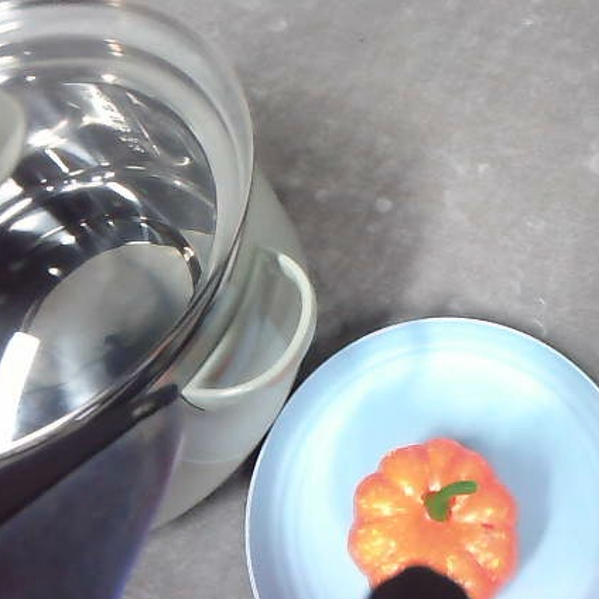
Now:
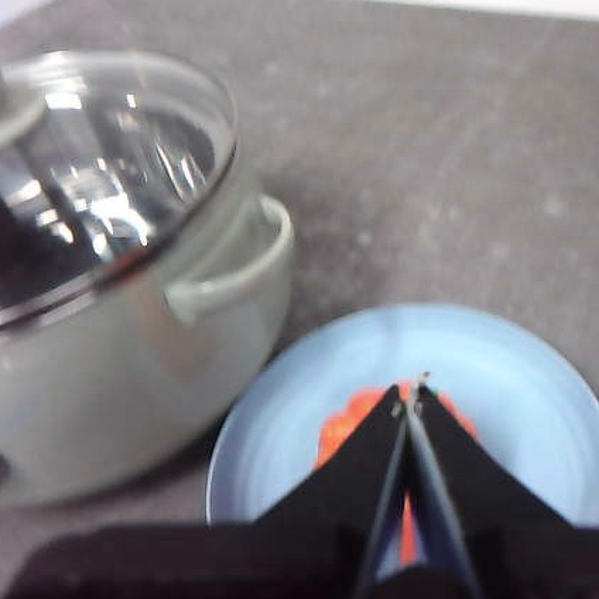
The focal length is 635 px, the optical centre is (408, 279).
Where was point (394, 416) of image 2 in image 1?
on the gripper
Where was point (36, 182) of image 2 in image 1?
[15, 182]
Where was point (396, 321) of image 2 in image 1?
[420, 334]
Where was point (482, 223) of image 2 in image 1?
[515, 184]
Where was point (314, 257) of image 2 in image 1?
[330, 229]
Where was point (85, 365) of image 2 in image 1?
hidden
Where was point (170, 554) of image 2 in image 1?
on the gripper
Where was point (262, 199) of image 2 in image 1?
[275, 259]
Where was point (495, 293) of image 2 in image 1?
[528, 281]
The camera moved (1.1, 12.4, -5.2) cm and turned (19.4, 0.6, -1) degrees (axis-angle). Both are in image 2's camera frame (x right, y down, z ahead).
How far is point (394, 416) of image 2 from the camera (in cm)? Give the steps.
In image 1: it moves with the camera, so can't triangulate
Depth by eye ≈ 11.2 cm
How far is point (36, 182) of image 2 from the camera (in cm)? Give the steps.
In image 1: (15, 182)
Lens distortion: small
Corrected for the turn = (15, 182) rotated by (-19.4, -0.6, 1) degrees = (4, 392)
Shift in y = 392 - 182 = 210 px
Pixels from centre = 392 - 279 = 113 px
Depth = (focal length × move down - pixels from centre × move ahead) / shift = (635 × 12.4 - 113 × (-5.2)) / 210 = (7874 - (-587.6)) / 210 = 8461.6 / 210 = 40.3 cm
